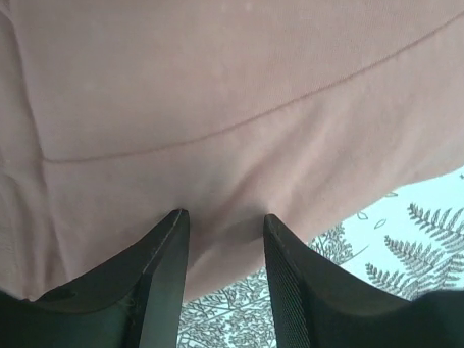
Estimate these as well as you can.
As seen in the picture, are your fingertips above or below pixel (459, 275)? Above.
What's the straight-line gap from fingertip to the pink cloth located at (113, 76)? Approximately 64 millimeters.
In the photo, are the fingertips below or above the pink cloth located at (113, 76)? Below.
